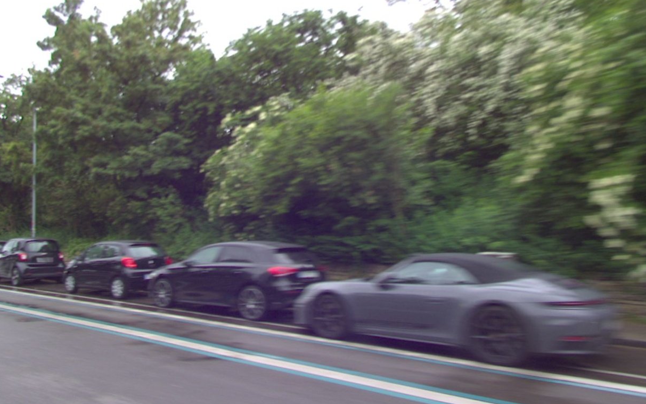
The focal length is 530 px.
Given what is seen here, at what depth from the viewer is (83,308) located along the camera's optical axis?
10656 millimetres

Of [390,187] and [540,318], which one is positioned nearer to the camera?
[540,318]

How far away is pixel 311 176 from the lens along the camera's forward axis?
12658 millimetres

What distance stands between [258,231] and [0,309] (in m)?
7.22

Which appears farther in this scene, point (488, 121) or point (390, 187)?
point (488, 121)

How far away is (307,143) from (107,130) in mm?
9116

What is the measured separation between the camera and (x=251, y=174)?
47.5 feet

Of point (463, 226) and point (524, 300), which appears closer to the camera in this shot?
point (524, 300)

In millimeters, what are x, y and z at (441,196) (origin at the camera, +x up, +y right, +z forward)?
(127, 3035, 14281)

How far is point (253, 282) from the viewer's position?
381 inches

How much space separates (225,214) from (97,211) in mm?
11791

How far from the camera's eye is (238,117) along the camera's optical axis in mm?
16672

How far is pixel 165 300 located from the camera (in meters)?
11.1

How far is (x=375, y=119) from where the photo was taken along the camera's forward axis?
11918 millimetres

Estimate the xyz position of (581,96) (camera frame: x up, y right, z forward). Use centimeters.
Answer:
(177, 446, 995)

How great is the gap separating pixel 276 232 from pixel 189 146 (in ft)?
21.4

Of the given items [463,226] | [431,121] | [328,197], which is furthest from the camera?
[431,121]

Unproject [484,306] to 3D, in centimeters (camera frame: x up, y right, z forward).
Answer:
(-127, 199, 681)

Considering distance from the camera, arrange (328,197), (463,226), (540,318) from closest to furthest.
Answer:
(540,318) < (463,226) < (328,197)

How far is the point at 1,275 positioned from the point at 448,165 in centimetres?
1477

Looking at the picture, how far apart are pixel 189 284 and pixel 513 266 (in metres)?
6.42

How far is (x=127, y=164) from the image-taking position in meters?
18.0

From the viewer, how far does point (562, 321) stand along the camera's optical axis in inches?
244
